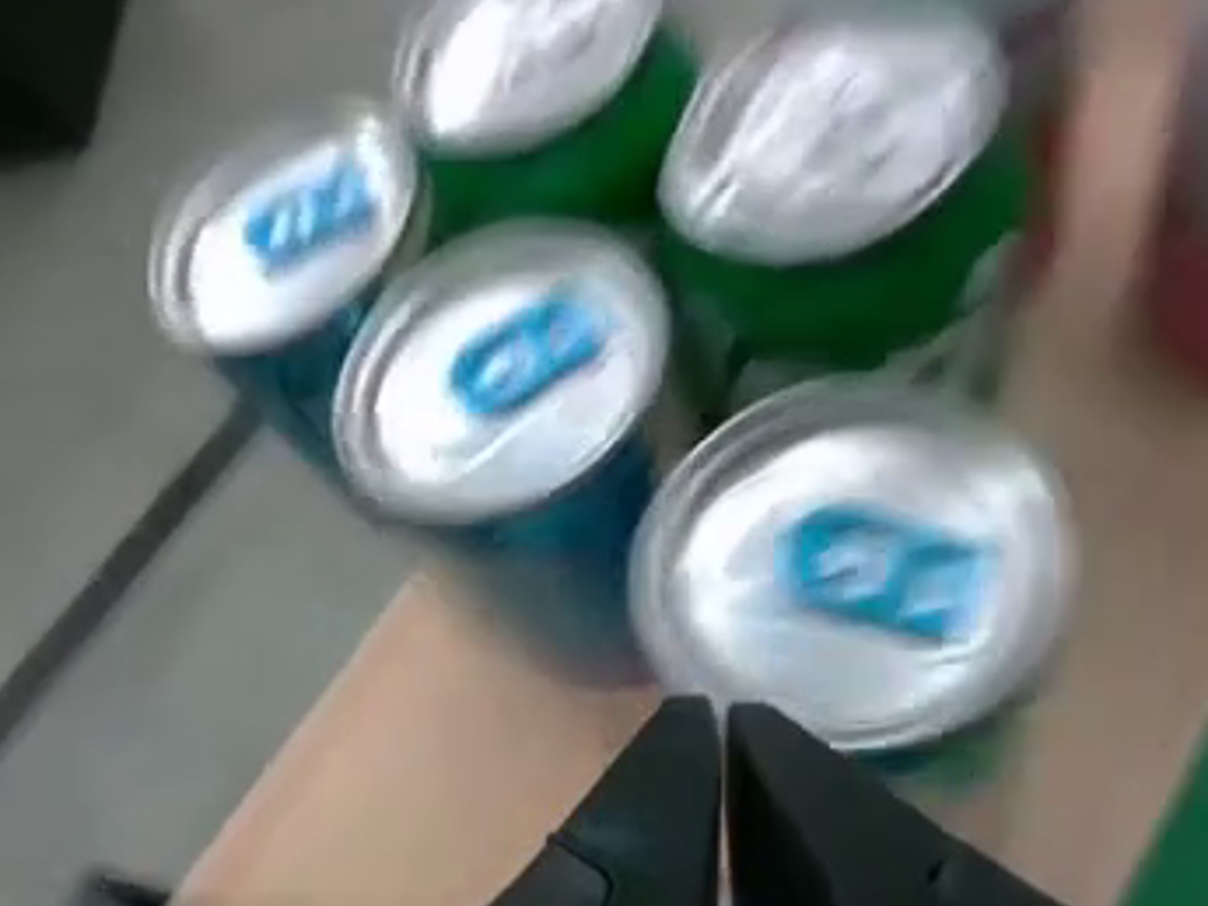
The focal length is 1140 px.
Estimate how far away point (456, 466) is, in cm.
16.4
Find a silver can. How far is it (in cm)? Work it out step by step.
Location: (852, 585)
Edge pixels: (663, 490), (1058, 632)
Size in the image = sqrt((1058 - 663)^2 + (632 - 490)^2) = 420 px
Physical size ≈ 5.2 cm
Distance from the camera = focal length * physical size / size in the image = 1140 * 5.2 / 420 = 14.1 cm
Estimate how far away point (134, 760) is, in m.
1.471
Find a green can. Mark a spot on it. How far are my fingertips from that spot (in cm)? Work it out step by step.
Where the fingertips would meet: at (720, 747), depth ≈ 11.0 cm
Green can: at (842, 176), depth ≈ 17.9 cm
Forward = object depth - fingertip depth = 17.9 - 11.0 = 6.9 cm
Right of the fingertips ≈ 2.6 cm
Down from the fingertips ≈ -7.8 cm
Straight-line distance = sqrt(forward^2 + right^2 + down^2) = sqrt(6.9^2 + 2.6^2 + (-7.8)^2) = 10.7 cm
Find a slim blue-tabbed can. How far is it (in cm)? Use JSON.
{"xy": [292, 229], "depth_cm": 19.5}
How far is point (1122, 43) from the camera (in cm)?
33.6
